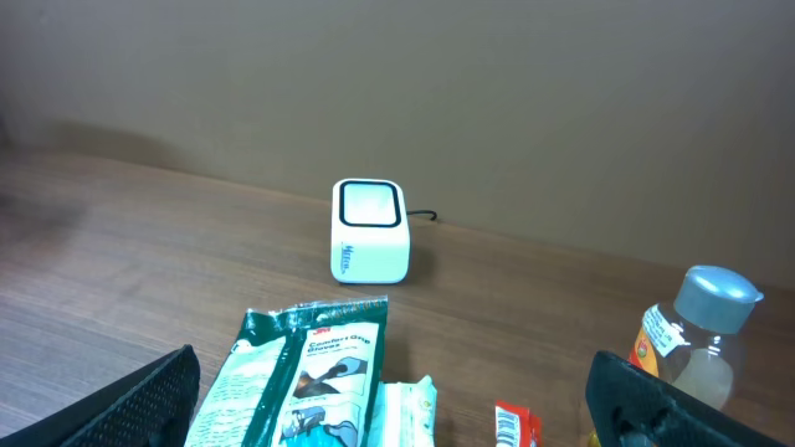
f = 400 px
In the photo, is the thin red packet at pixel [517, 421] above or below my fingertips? below
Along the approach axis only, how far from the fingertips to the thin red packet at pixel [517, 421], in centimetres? 11.1 centimeters
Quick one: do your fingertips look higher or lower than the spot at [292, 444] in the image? higher
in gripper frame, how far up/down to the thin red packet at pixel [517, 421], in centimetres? down: 15.3 centimeters
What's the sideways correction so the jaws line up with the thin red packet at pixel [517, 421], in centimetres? right: 7.9 centimeters
